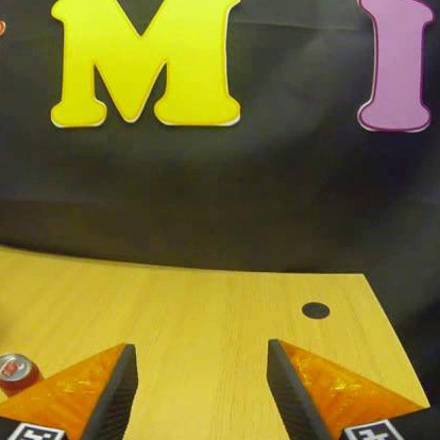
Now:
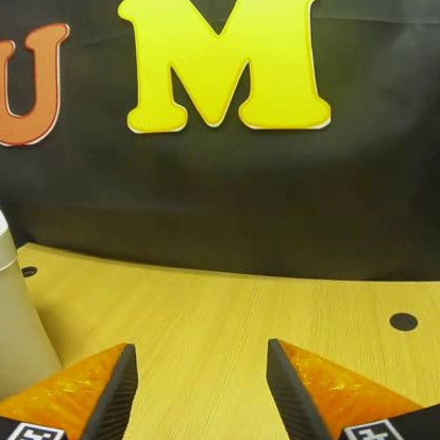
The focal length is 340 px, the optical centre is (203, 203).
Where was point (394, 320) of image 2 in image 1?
[307, 309]
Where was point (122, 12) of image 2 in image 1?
[55, 12]
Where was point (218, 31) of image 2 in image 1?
[141, 32]
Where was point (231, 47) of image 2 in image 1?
[151, 48]
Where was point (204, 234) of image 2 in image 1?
[120, 226]
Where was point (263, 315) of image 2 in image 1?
[178, 305]
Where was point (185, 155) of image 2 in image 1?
[103, 149]
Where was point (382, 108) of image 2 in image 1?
[290, 108]
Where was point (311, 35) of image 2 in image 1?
[227, 38]
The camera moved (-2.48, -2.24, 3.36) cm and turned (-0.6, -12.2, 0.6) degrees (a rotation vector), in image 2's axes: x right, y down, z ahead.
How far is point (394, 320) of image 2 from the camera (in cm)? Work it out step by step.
In image 1: (307, 309)
Lens distortion: too large to triangulate
Depth ≈ 51.6 cm
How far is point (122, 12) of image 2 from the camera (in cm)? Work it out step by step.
In image 1: (55, 12)
Lens distortion: too large to triangulate
Depth ≈ 53.6 cm
